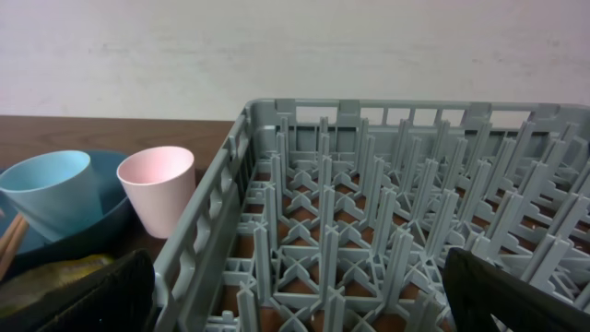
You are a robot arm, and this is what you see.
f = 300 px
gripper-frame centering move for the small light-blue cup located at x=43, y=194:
Left 22.5 centimeters, down 6.4 centimeters.
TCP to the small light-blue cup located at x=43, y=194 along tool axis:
15.9 centimeters.
